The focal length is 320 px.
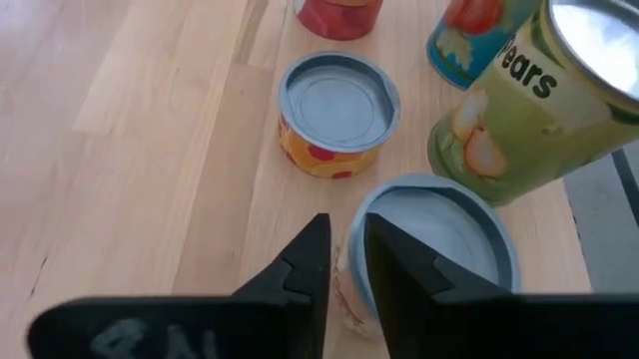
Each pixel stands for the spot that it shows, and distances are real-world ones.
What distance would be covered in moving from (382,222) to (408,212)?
0.035 m

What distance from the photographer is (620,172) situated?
1.316 meters

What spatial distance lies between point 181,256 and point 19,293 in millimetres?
86

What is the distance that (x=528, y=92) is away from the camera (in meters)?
0.127

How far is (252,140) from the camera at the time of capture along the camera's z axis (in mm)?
237

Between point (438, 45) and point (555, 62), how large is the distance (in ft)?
0.395

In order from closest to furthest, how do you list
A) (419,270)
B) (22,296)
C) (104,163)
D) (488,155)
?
1. (419,270)
2. (488,155)
3. (22,296)
4. (104,163)

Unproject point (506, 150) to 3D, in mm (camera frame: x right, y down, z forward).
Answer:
(86, -14, 149)

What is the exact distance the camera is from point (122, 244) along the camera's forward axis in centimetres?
19.6

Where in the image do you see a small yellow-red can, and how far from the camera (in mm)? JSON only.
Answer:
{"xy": [339, 116], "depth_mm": 169}

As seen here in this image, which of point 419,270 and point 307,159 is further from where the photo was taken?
point 307,159

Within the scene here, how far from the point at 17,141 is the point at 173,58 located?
0.388 feet

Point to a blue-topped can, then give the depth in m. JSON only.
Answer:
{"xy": [435, 231], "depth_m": 0.128}

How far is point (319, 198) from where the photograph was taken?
180 mm

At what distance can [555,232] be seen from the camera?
19.1 cm

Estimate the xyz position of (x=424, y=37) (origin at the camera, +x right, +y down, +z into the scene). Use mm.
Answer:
(80, -109, 245)

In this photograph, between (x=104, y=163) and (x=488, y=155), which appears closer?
(x=488, y=155)

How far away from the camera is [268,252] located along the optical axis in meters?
0.164

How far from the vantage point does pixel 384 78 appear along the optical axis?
178 millimetres
